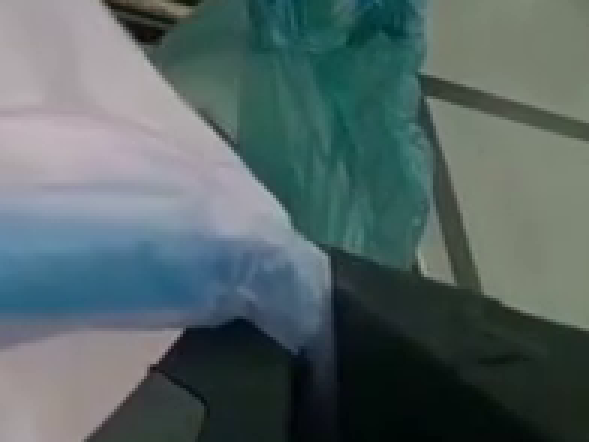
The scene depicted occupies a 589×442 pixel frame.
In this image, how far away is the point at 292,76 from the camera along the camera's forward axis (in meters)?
0.560

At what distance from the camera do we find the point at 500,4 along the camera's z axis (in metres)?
2.783

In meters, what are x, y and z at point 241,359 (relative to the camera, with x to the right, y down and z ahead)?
(-0.004, 0.011, 0.078)

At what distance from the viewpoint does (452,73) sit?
8.102 ft

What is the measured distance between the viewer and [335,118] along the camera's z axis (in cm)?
56.9

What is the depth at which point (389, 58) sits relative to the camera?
0.563 meters

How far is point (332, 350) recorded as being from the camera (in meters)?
0.086

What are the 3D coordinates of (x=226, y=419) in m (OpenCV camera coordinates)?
(-0.005, 0.013, 0.069)

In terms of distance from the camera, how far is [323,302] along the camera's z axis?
9.0 cm

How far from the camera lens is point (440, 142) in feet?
7.511

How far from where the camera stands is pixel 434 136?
229.7cm

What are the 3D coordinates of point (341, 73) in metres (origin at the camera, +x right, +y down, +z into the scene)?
(0.026, -0.086, 0.562)

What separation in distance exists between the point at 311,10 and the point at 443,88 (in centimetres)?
190.5
